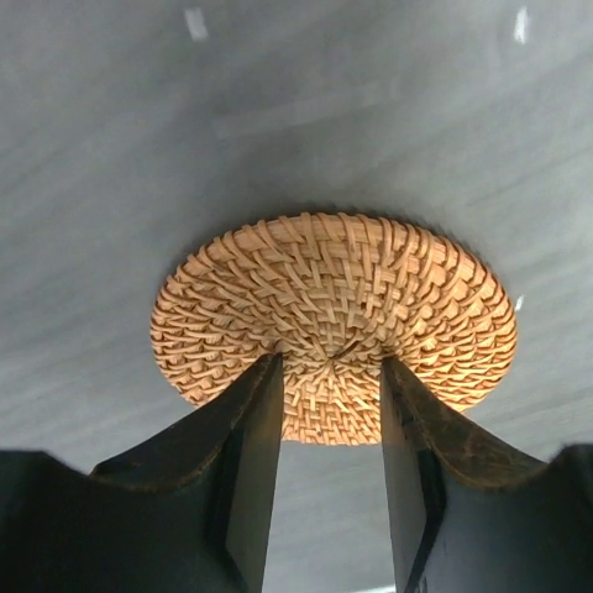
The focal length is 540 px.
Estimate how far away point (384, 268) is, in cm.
12.5
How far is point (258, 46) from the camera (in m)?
0.09
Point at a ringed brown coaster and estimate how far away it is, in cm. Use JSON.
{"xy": [332, 289], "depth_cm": 13.0}
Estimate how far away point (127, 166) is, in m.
0.11
